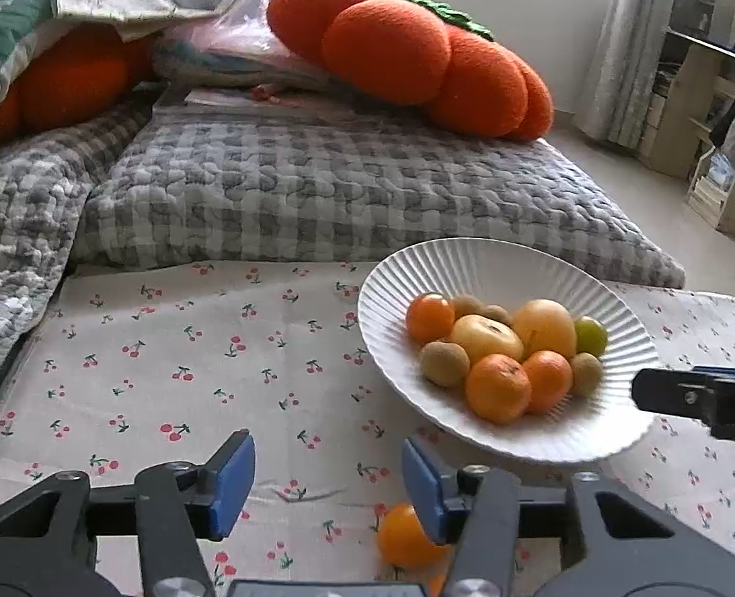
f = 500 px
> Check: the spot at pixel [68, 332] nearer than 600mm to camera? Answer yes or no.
Yes.
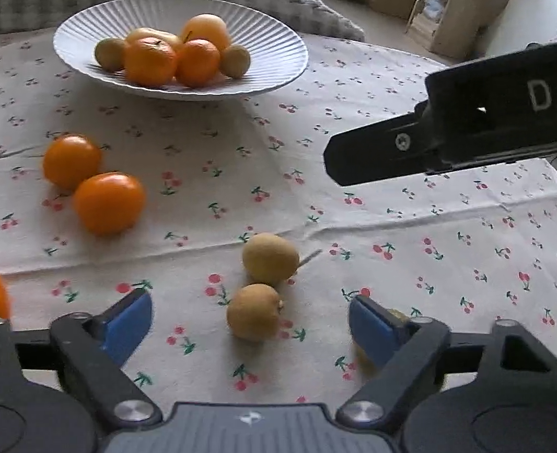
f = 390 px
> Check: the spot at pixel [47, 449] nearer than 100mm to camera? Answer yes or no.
Yes.
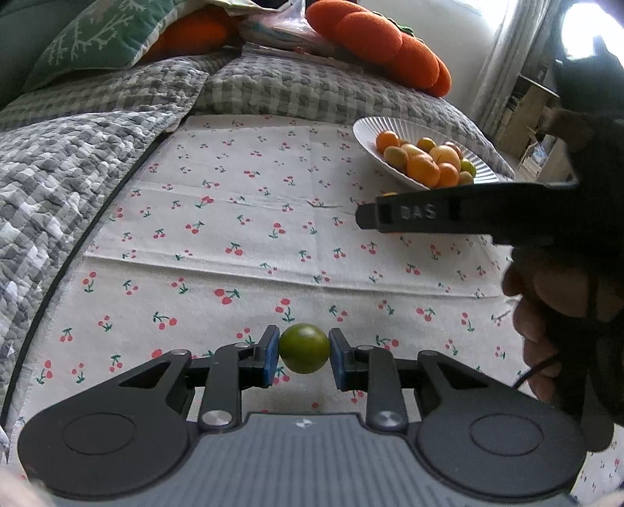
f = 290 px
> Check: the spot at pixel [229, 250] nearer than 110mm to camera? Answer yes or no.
No.
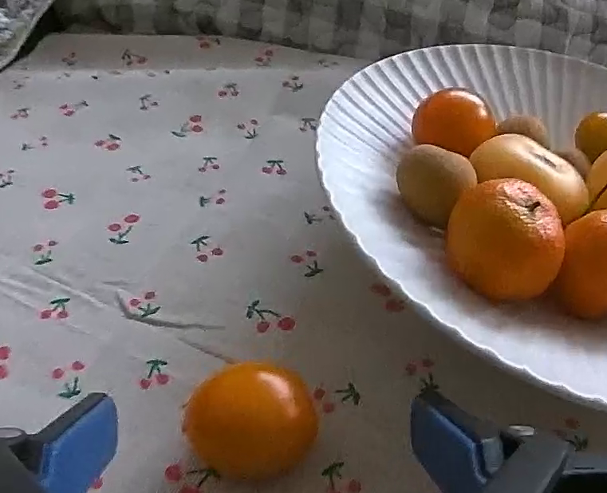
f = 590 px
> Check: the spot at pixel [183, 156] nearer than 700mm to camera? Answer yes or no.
Yes.
